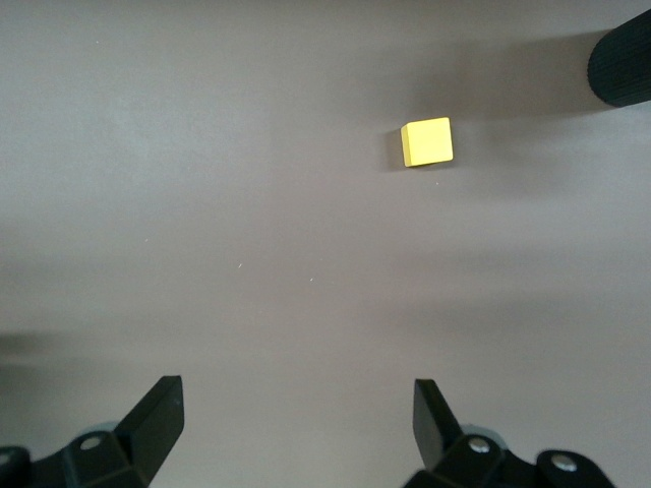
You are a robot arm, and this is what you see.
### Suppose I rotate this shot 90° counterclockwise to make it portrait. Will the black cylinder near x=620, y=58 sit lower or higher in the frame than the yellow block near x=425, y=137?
higher

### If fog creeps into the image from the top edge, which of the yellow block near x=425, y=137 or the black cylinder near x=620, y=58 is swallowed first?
the black cylinder

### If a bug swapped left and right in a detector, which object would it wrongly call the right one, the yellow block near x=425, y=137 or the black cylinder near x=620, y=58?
the yellow block

